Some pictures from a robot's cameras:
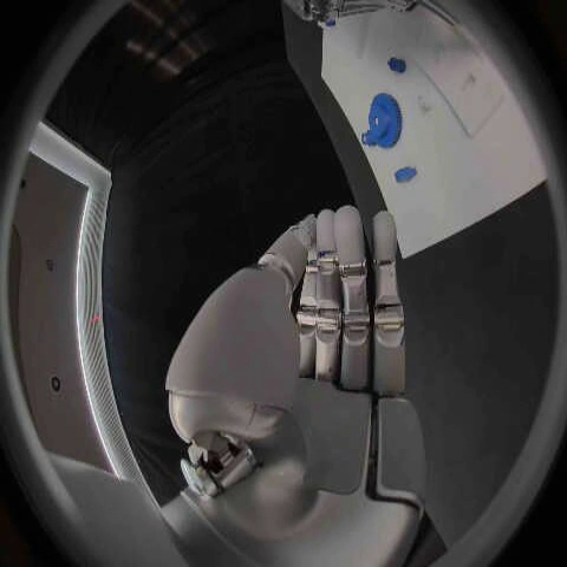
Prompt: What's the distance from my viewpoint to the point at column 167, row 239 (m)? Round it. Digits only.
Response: 0.65

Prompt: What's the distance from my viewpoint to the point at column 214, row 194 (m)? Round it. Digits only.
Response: 0.66

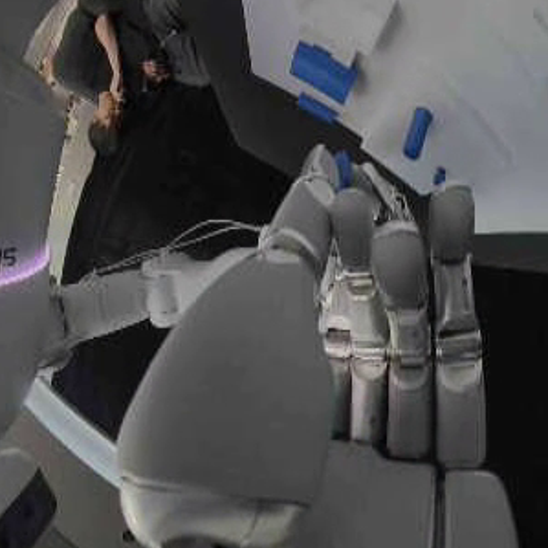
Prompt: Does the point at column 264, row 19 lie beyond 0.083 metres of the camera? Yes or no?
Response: yes

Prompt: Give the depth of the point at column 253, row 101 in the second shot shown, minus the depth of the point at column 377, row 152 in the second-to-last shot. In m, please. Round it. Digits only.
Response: 0.17

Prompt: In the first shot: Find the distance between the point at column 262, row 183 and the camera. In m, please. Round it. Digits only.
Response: 0.62

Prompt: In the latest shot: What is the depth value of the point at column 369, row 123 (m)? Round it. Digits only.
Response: 0.25

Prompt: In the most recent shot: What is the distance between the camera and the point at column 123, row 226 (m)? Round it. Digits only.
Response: 1.09

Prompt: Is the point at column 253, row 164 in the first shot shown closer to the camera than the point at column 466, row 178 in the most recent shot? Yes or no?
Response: no

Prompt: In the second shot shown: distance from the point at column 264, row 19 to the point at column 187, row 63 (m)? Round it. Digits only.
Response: 1.00

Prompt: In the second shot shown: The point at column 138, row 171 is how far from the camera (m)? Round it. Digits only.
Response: 1.10

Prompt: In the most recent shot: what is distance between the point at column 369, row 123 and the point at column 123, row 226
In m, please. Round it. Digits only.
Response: 1.19

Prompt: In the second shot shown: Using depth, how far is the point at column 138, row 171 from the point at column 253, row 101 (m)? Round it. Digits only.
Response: 0.99

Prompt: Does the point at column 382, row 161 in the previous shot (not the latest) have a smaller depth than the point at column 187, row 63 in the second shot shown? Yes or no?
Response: yes

